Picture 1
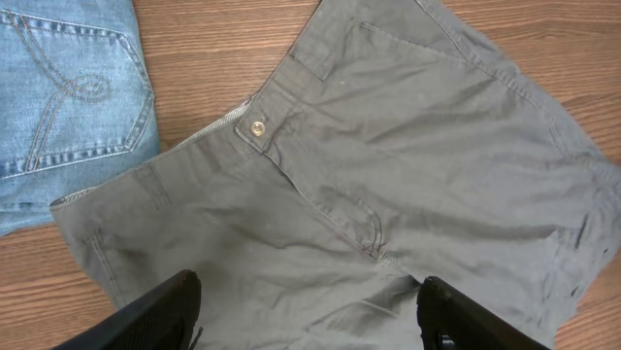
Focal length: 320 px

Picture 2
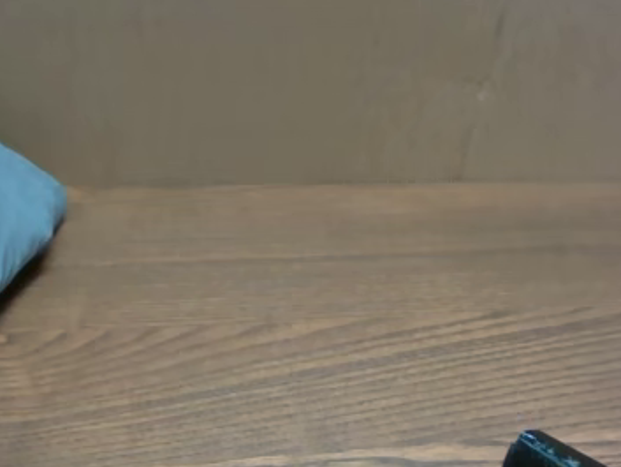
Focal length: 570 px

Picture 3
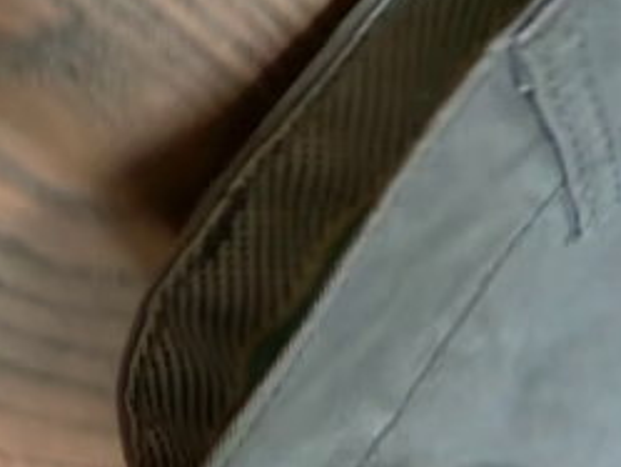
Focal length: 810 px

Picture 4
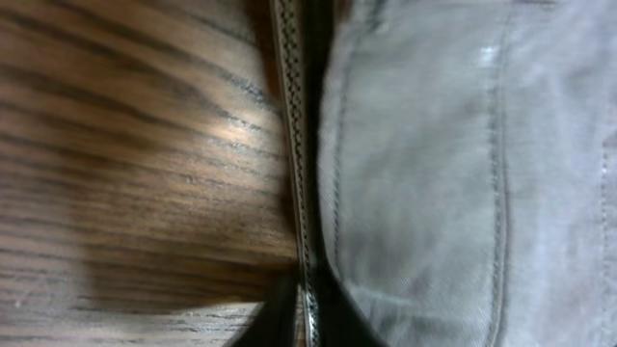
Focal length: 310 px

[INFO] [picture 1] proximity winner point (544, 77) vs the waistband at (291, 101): waistband at (291, 101)
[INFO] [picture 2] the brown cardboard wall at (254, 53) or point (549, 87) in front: brown cardboard wall at (254, 53)
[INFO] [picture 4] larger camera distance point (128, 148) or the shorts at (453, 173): shorts at (453, 173)
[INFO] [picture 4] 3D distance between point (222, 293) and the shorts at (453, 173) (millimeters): 83
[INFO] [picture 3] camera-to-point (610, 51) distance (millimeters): 137
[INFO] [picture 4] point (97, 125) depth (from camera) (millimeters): 67
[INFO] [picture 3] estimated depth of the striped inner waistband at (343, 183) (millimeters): 120
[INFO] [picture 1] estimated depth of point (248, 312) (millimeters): 352
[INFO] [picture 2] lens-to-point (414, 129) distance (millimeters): 652
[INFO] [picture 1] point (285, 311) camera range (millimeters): 359
